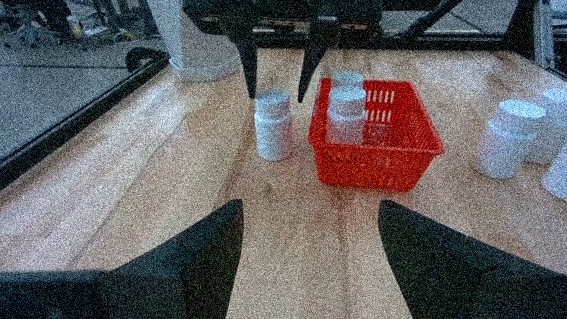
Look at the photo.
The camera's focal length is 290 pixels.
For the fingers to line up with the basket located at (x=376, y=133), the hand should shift 4.0 in right.
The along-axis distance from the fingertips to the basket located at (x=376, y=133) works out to 9.8 in.
